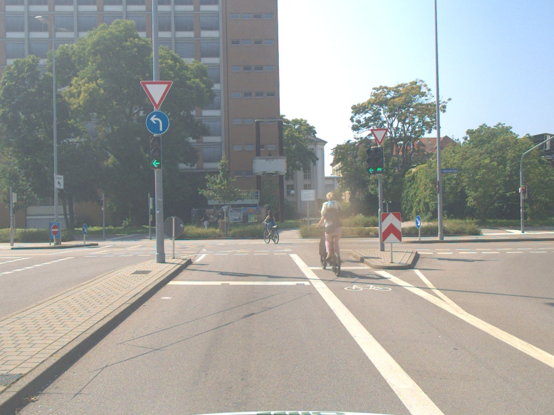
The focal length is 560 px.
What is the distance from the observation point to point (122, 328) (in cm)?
706

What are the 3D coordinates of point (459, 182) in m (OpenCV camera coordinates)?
(15.22, -2.03, 46.81)

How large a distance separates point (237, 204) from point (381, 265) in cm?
3914

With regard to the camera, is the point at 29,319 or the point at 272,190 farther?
the point at 272,190

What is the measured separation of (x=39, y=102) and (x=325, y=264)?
47.6 meters

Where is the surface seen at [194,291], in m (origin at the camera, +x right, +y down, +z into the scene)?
(-1.50, 1.46, 10.13)

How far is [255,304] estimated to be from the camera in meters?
9.04

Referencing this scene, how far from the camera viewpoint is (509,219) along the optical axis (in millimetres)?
53240

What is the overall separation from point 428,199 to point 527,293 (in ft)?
133

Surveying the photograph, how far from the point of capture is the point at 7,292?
1071 centimetres

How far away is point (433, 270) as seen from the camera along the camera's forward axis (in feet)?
45.7

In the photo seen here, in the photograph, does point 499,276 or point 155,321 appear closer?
point 155,321

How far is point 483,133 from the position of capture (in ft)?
154

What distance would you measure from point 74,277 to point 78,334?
7010 millimetres

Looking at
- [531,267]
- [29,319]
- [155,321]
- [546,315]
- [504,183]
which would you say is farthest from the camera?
[504,183]

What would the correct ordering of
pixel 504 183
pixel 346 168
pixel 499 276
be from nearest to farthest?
pixel 499 276, pixel 504 183, pixel 346 168

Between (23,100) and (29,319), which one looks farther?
(23,100)

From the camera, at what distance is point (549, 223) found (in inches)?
1770

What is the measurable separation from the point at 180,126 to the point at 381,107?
27.0 m

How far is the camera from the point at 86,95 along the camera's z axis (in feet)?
163

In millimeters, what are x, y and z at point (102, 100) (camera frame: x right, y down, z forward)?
(-15736, -9199, 50271)

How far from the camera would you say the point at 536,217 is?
153ft

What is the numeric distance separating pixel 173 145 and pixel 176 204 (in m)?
7.30
